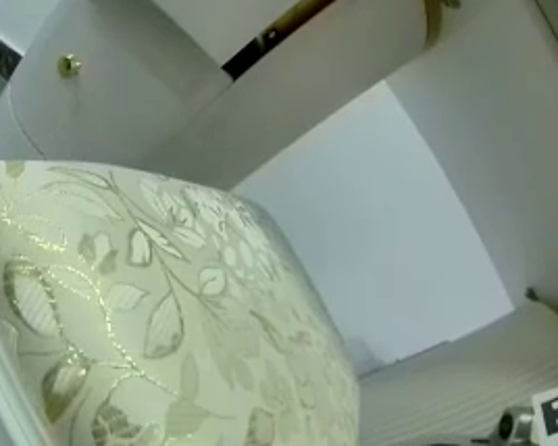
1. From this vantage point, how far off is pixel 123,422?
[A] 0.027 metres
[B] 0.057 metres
[B] 0.057 metres
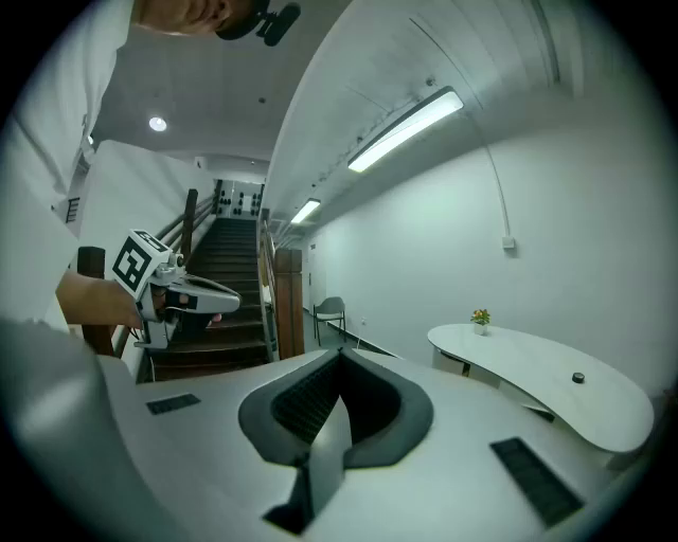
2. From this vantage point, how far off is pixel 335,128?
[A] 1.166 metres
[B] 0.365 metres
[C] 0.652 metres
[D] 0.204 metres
[A] 1.166 metres
